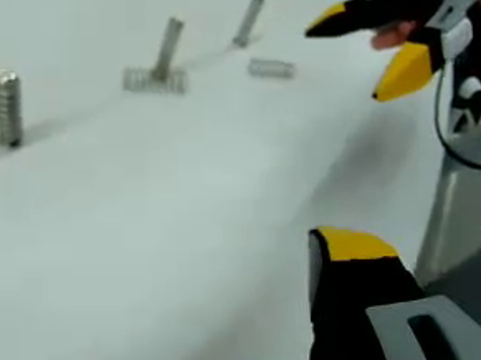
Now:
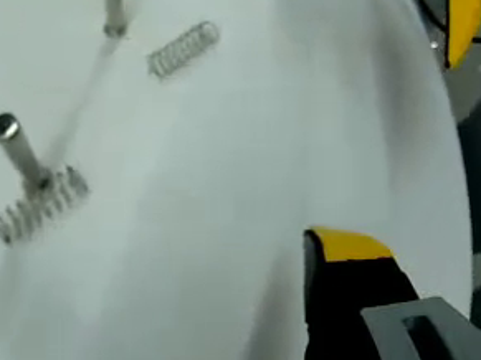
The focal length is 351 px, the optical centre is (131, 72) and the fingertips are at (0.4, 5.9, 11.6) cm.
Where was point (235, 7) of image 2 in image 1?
[314, 68]
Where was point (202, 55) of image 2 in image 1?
[281, 79]
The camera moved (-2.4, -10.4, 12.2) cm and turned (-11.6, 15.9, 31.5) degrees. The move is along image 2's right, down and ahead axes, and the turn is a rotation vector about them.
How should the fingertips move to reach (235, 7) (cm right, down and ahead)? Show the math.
Match in image 1: (314, 68)
Lens distortion: too large to triangulate
Estimated depth ≈ 25.8 cm
Right of the camera ≈ 8.0 cm
Down from the camera ≈ -5.0 cm
From the fingertips = (right, down, depth) - fingertips = (8.0, -5.0, 25.8) - (0.4, 5.9, 11.6) = (7.6, -10.9, 14.2) cm
Is that point where the fingertips would close? no
